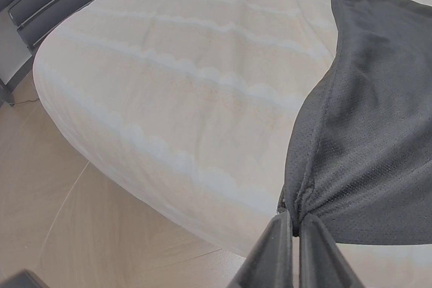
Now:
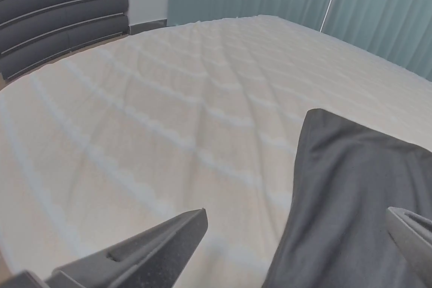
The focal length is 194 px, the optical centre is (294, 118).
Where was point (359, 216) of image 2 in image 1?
[389, 33]
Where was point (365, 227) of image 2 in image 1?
[395, 39]
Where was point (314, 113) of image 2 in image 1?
out of view
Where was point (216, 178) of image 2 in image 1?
[265, 13]
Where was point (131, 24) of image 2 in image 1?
out of view
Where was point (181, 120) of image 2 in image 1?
out of view
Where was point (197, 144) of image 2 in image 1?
[245, 1]
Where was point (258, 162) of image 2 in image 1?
[298, 6]
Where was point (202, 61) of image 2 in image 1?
out of view
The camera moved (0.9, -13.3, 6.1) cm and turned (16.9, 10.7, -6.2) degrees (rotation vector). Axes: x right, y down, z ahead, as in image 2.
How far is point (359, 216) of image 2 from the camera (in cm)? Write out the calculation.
Match in image 1: (389, 33)
Lens distortion: too large to triangulate
Depth by eye: about 19.4 cm
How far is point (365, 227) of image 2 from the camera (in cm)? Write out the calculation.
Match in image 1: (395, 39)
Lens distortion: too large to triangulate
Depth by eye: about 18.5 cm
